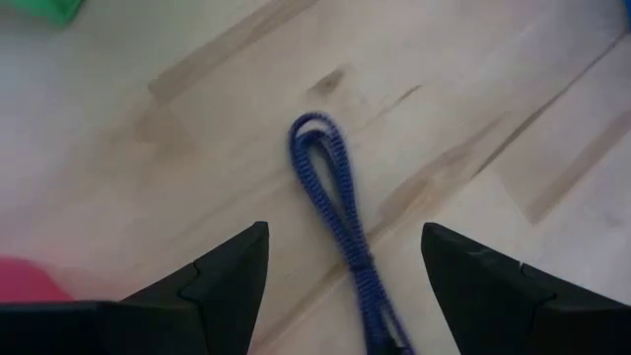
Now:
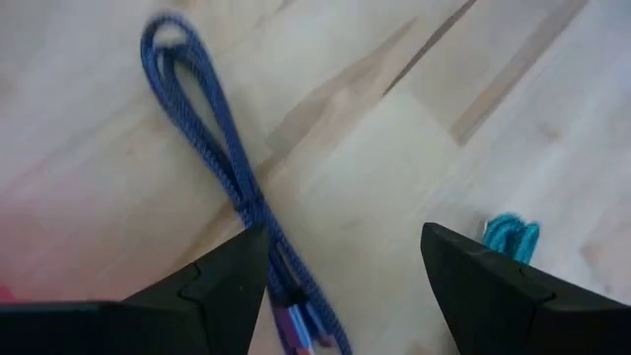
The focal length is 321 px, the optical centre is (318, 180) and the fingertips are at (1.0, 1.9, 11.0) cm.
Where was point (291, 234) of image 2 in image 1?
[392, 294]
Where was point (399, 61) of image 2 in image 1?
[487, 150]
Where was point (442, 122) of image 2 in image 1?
[518, 203]
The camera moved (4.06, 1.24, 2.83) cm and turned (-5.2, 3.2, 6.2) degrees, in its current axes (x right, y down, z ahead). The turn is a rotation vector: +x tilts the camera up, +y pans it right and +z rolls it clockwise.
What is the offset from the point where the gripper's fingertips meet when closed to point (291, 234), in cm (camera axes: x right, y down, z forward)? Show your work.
In image 1: (392, 294)
Lens distortion: small
Without the rotation = (392, 294) rotated by (5.2, -3.2, -6.2) degrees = (382, 254)
Parallax in x = 382 - 291 = 91 px
Pixels from centre = 382 - 318 = 64 px
Depth = (focal length · move right - pixels from centre · move ahead) / parallax = (321 · 4.06 - 64 · 2.83) / 91 = (1303.26 - 181.12) / 91 = 1122.14 / 91 = 12.3 cm
Right of the camera = (x - centre x) · depth / focal length = (291 - 318) · 12.3 / 321 = -1.0 cm
Down from the camera = (y - centre y) · depth / focal length = (234 - 180) · 12.3 / 321 = 2.1 cm
Offset = (right, down, depth) - fingertips = (-1.0, 2.1, 12.3) - (1.0, 1.9, 11.0) = (-2.0, 0.2, 1.3) cm
Would closing now pinch that exact spot? maybe
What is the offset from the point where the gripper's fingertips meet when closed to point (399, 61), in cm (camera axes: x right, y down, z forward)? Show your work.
In image 1: (487, 150)
Lens distortion: small
Without the rotation = (487, 150) rotated by (5.2, -3.2, -6.2) degrees = (461, 105)
Parallax in x = 461 - 399 = 62 px
Pixels from centre = 461 - 318 = 143 px
Depth = (focal length · move right - pixels from centre · move ahead) / parallax = (321 · 4.06 - 143 · 2.83) / 62 = (1303.26 - 404.69) / 62 = 898.57 / 62 = 14.5 cm
Right of the camera = (x - centre x) · depth / focal length = (399 - 318) · 14.5 / 321 = 3.7 cm
Down from the camera = (y - centre y) · depth / focal length = (61 - 180) · 14.5 / 321 = -5.4 cm
Offset = (right, down, depth) - fingertips = (3.7, -5.4, 14.5) - (1.0, 1.9, 11.0) = (2.7, -7.3, 3.5) cm
Would closing now pinch that exact spot? no
